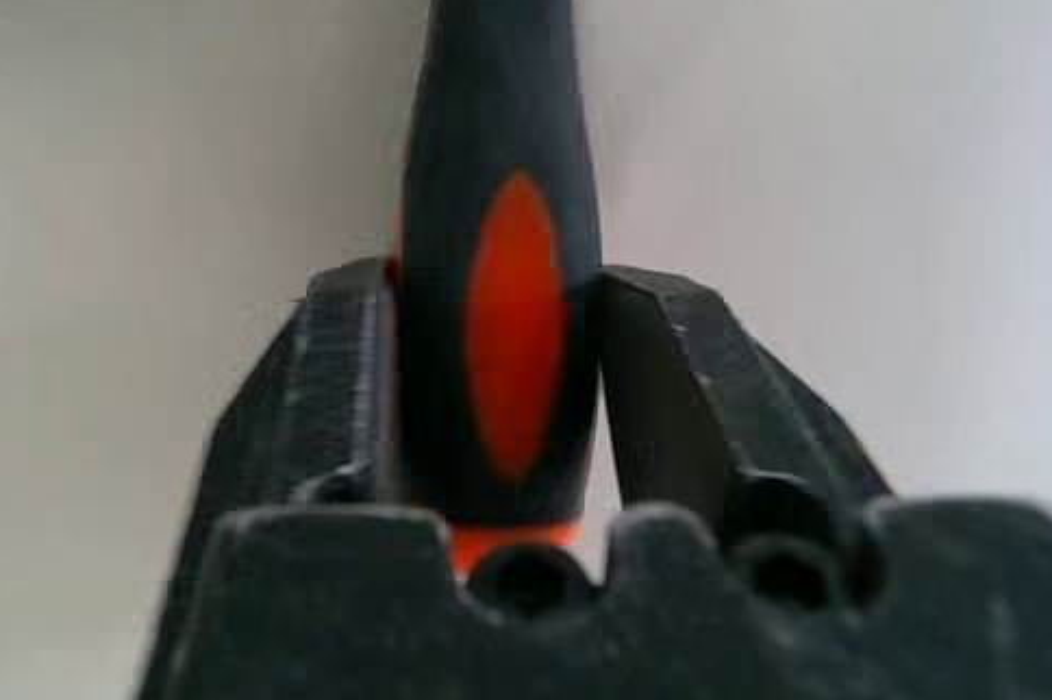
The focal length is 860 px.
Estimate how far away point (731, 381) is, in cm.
7.2
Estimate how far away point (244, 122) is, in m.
0.11
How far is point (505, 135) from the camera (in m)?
0.09
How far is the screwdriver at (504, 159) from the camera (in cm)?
9.9
